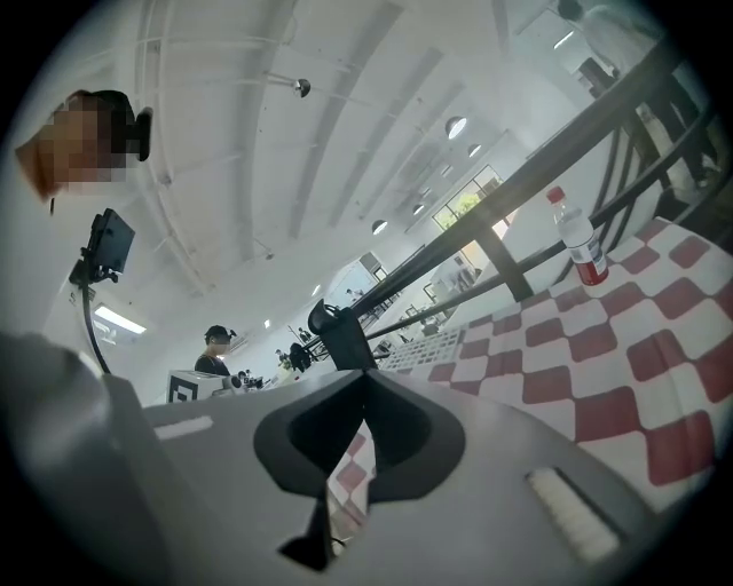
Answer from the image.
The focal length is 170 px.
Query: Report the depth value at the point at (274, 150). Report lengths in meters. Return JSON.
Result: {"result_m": 2.30}
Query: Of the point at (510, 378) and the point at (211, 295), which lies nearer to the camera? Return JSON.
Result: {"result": "point at (510, 378)"}
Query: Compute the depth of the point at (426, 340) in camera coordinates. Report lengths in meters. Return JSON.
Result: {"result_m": 0.68}
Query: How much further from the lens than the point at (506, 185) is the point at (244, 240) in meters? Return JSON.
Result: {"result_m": 3.04}
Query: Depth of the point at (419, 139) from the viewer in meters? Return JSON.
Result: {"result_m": 3.54}
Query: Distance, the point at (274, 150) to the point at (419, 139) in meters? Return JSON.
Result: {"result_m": 3.50}
